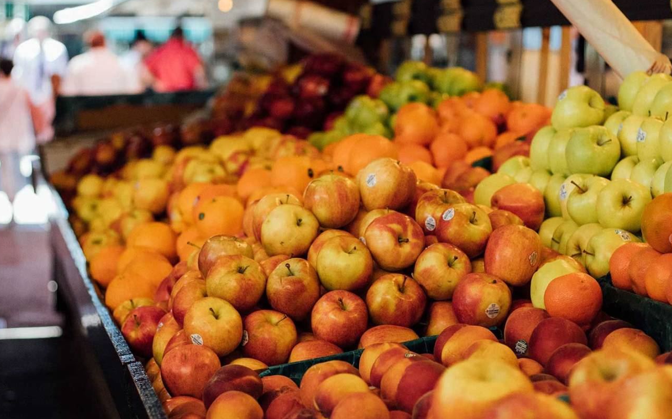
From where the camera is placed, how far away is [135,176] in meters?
4.03

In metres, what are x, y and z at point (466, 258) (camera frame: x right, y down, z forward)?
(0.36, 0.13, 2.02)

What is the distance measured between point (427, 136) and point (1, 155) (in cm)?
666

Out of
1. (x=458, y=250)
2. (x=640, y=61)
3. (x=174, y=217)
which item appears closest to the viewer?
(x=458, y=250)

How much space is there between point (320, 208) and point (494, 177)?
78cm

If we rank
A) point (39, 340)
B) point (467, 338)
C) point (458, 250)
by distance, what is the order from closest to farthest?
point (467, 338), point (458, 250), point (39, 340)

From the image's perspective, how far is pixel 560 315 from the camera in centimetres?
178

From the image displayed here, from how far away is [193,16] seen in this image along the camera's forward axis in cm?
1070

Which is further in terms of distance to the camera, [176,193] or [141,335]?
[176,193]

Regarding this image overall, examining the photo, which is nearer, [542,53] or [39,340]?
[542,53]

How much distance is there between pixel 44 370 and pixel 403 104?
103 inches

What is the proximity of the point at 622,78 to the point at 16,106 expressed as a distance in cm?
731

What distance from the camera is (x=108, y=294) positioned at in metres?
2.62

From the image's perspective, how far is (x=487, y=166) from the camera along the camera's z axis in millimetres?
3149

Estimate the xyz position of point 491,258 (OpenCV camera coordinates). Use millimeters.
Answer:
(424, 134, 2006)

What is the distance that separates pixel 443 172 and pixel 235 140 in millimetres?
1208

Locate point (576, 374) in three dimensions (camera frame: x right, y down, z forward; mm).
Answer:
(348, 240, 1059)

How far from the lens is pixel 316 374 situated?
157cm

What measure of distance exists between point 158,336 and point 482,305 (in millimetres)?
882

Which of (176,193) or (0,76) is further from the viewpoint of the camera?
(0,76)

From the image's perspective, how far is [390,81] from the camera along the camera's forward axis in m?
4.63

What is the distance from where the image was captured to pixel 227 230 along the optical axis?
8.86 feet

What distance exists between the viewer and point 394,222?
205cm
